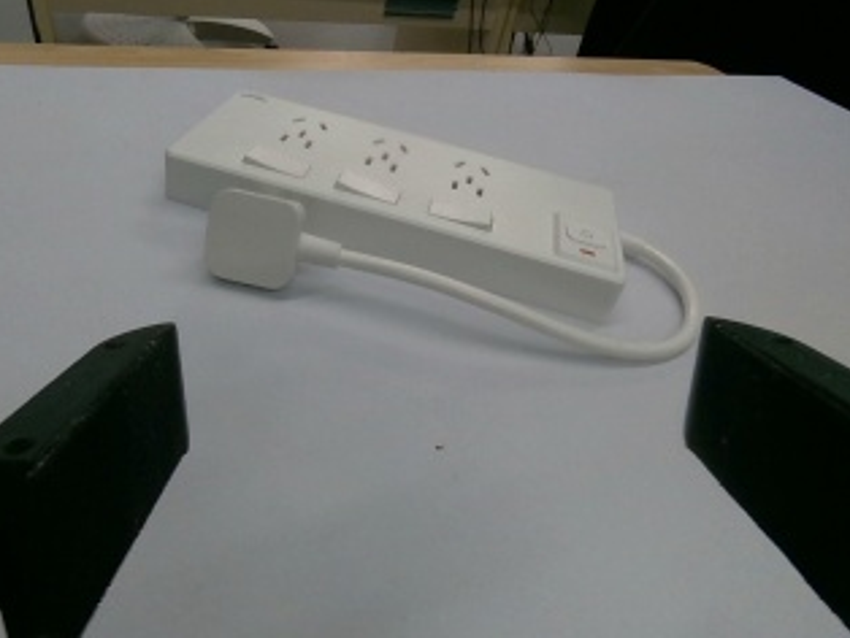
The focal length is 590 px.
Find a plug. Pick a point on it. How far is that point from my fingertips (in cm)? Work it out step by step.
Where the fingertips would meet: at (424, 352), depth ≈ 11.4 cm
Plug: at (253, 239), depth ≈ 23.6 cm
Forward = object depth - fingertip depth = 23.6 - 11.4 = 12.2 cm
Right of the fingertips ≈ -5.8 cm
Down from the fingertips ≈ -3.8 cm
Total distance = √(forward² + right² + down²) = √(12.2² + (-5.8)² + (-3.8)²) = 14.0 cm
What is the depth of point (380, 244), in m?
0.268
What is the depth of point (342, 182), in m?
0.266
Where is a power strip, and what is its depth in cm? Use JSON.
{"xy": [396, 204], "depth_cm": 26.5}
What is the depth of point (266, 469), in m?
0.184
